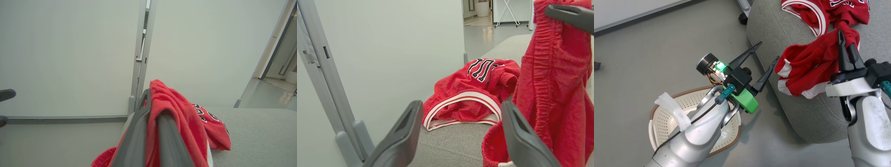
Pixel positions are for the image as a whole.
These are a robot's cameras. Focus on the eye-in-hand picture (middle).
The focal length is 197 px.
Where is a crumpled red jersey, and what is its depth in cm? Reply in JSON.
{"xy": [464, 99], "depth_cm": 38.8}
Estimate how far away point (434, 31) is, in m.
1.040
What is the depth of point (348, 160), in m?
0.653
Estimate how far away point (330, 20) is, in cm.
55.7
